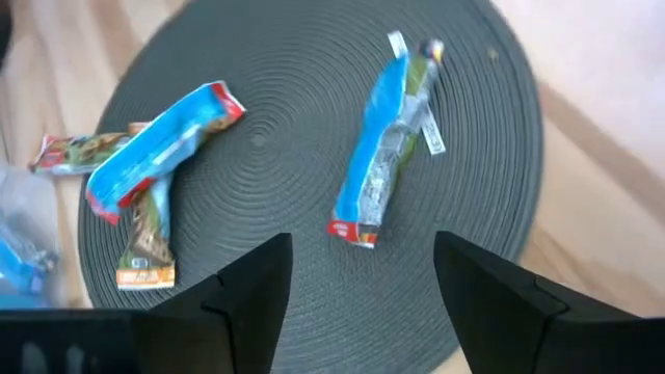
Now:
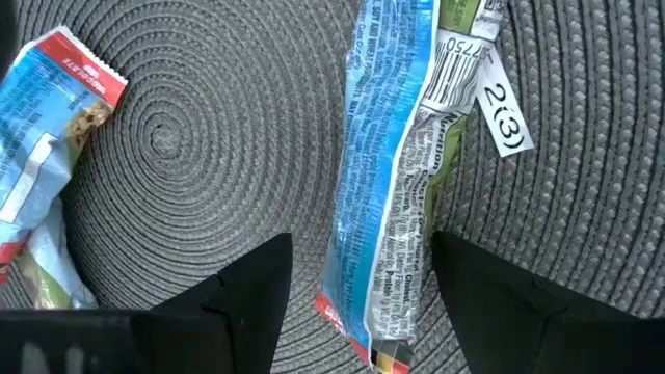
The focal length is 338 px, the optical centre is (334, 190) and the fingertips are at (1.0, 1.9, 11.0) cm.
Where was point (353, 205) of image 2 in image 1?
[361, 156]
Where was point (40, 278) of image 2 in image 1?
[147, 210]
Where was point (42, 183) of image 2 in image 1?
[180, 150]
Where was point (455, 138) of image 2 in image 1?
[410, 140]
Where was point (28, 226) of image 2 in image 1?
[160, 173]
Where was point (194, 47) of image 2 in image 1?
[289, 98]
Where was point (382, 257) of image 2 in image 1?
[371, 178]
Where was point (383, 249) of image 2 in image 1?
[372, 174]
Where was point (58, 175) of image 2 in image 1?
[189, 149]
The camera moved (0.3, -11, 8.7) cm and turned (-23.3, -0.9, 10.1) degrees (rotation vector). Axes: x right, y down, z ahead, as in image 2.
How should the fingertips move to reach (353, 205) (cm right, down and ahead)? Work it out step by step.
Same point in image 1: (361, 156)
Lens distortion: small
Without the rotation = (361, 156) rotated by (23.3, 0.9, -10.1) degrees = (350, -3)
Parallax in y = -3 - 205 = -208 px
Pixels from centre = -3 - 190 = -193 px
Depth = (focal length * move down - pixels from centre * move ahead) / parallax = (338 * (-11) - (-193) * 8.7) / (-208) = (-3718 - (-1679.1)) / (-208) = -2038.9 / (-208) = 9.8 cm
Right of the camera = (x - centre x) * depth / focal length = (353 - 334) * 9.8 / 338 = 0.6 cm
Down from the camera = (y - centre y) * depth / focal length = (205 - 190) * 9.8 / 338 = 0.4 cm
From the fingertips = (right, down, depth) - fingertips = (0.6, 0.4, 9.8) - (1.0, 1.9, 11.0) = (-0.4, -1.5, -1.2) cm
Is that point where the fingertips would close? maybe
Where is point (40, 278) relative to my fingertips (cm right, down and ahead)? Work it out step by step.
Same point in image 1: (147, 210)
Lens distortion: small
Without the rotation = (147, 210) rotated by (23.3, 0.9, -10.1) degrees = (141, 103)
Parallax in y = 103 - 278 = -175 px
Pixels from centre = 103 - 190 = -87 px
Depth = (focal length * move down - pixels from centre * move ahead) / parallax = (338 * (-11) - (-87) * 8.7) / (-175) = (-3718 - (-756.9)) / (-175) = -2961.1 / (-175) = 16.9 cm
Right of the camera ~ -15.0 cm
Down from the camera ~ 4.5 cm
From the fingertips = (right, down, depth) - fingertips = (-15.0, 4.5, 16.9) - (1.0, 1.9, 11.0) = (-16.0, 2.6, 5.9) cm
Is that point where the fingertips would close? no
